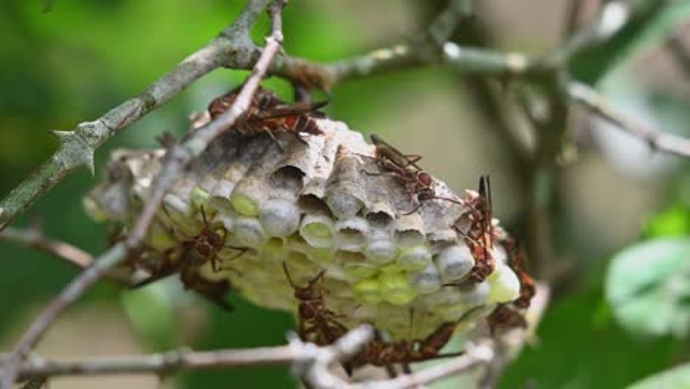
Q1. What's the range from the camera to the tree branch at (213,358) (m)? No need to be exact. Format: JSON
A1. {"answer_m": 0.27}

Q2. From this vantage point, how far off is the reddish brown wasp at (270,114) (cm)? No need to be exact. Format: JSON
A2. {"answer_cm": 33}

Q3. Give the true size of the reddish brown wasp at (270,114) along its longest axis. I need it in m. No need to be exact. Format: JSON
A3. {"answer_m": 0.02}

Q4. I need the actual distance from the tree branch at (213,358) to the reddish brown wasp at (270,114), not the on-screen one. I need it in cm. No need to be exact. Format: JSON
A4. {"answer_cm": 7}

